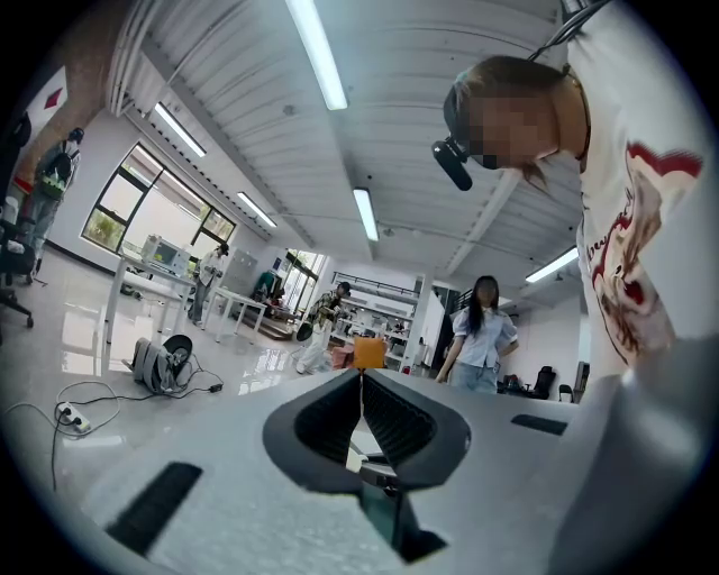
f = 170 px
The estimated depth of point [494, 261] from the camera is 2.90 metres.
From the look of it, point [448, 220] is 2.47 metres from the camera.
Of point [343, 190] and point [397, 158], the one farther from the camera is point [343, 190].
In terms of distance to the camera, between point [282, 341] and point [296, 184] the larger belongs to point [282, 341].
The scene depth at point [511, 282] is 3.33 metres.
